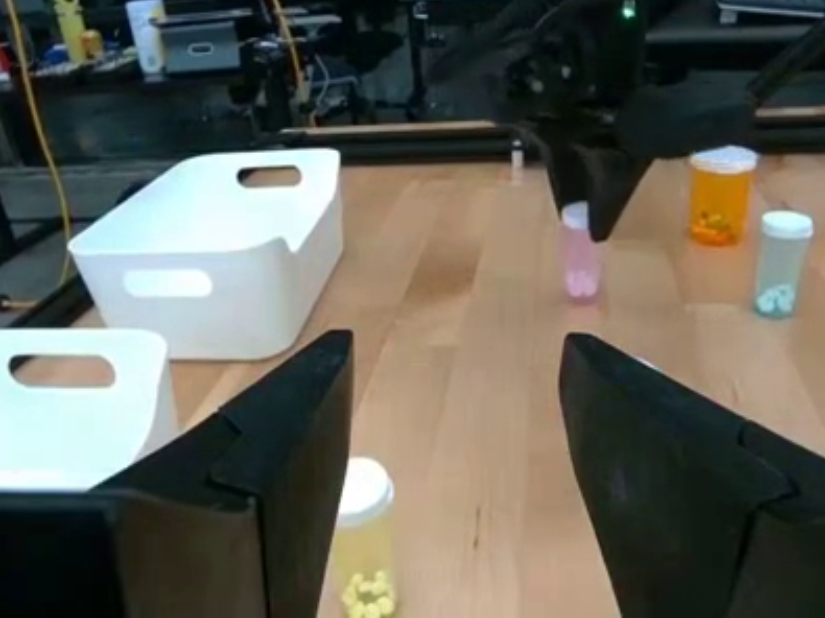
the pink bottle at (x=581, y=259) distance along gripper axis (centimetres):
32.7
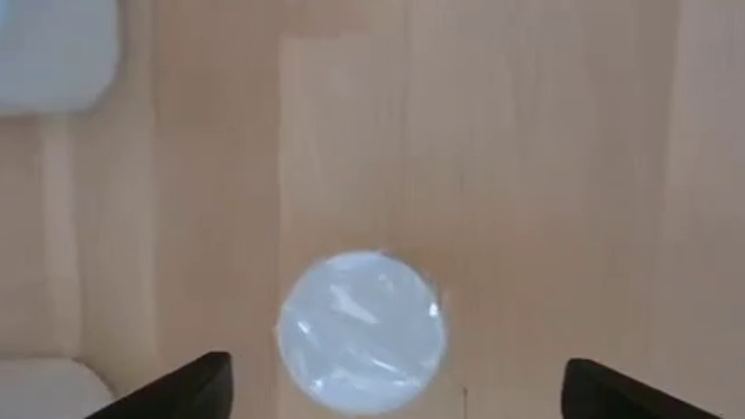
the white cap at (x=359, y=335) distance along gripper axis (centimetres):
4.5
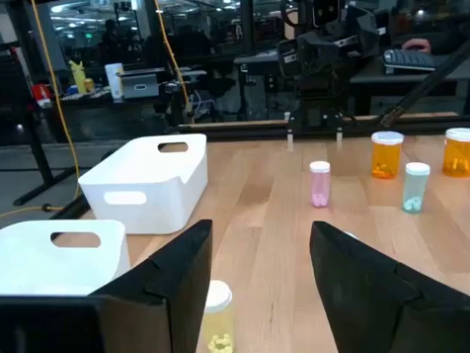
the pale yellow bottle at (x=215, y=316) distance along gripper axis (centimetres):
9.6
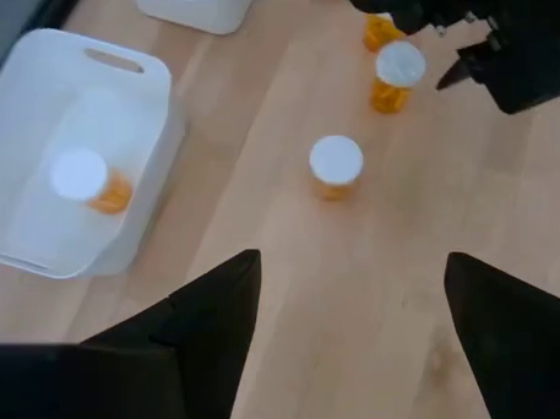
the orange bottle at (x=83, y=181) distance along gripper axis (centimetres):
20.7
